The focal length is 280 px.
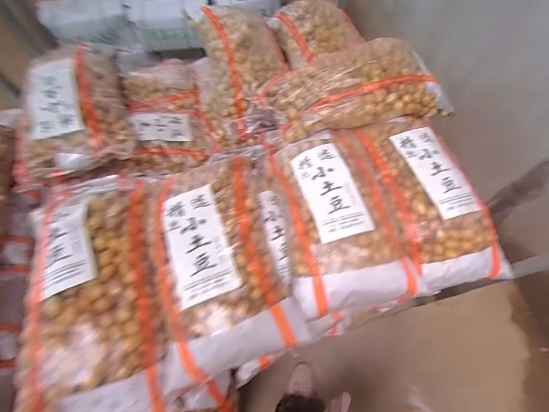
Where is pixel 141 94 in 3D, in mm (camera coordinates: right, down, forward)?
(-521, -438, 1096)

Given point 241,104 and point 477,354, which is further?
point 477,354

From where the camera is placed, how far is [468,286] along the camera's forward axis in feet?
3.371

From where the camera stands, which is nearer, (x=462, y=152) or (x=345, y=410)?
(x=345, y=410)

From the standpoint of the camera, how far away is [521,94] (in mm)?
1106

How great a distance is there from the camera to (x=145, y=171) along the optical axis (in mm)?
952

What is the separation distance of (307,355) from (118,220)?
2.936 ft

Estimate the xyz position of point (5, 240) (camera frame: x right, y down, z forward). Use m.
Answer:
(-1.026, 0.130, 1.062)

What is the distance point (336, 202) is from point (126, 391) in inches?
24.07

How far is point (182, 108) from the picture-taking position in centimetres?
115.2

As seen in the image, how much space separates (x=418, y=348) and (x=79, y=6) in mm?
2288

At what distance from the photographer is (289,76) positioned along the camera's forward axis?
0.943m

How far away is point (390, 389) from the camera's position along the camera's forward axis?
3.855 ft

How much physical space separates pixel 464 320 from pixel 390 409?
0.530 m

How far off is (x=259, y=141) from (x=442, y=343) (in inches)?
47.83

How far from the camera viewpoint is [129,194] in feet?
2.607

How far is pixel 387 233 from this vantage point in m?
0.707

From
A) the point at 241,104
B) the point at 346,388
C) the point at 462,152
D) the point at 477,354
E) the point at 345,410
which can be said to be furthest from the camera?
the point at 462,152

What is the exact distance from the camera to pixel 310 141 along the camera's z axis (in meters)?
0.852

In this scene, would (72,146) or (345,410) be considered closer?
(345,410)

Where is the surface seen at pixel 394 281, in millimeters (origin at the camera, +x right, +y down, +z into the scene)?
(290, 182, 672)

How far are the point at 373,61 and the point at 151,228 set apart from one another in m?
0.819

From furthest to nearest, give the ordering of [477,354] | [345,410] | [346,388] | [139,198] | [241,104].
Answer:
[477,354]
[346,388]
[241,104]
[139,198]
[345,410]
